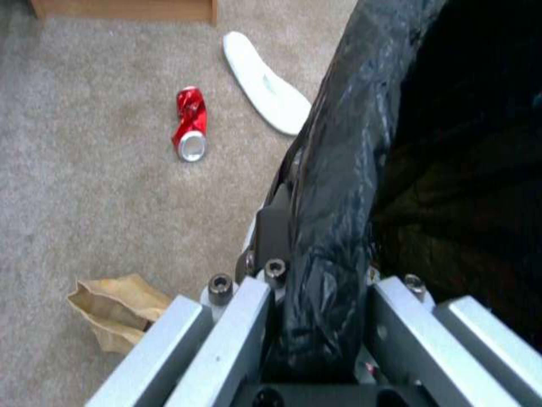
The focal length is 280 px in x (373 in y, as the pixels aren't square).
<question>How far is pixel <147, 363> away from the red can at <190, 125>? Round it.</question>
<answer>20 inches.</answer>
<question>What's the distance between pixel <133, 325> and pixel <467, 329>? Round it.</question>
<answer>15 inches.</answer>
<question>Please estimate how far pixel <296, 341> lies from pixel <195, 277>. Round it.</question>
<answer>16 inches.</answer>
<question>Estimate how far from the lens pixel <109, 185> is. Round it.</question>
<answer>19 inches.</answer>
<question>Pixel <133, 325> farther than pixel <147, 363> by? Round it.</question>
<answer>12 inches.</answer>
<question>Under 2.1 inches from the camera, pixel <448, 309>? Return a boolean.</question>
<answer>False</answer>
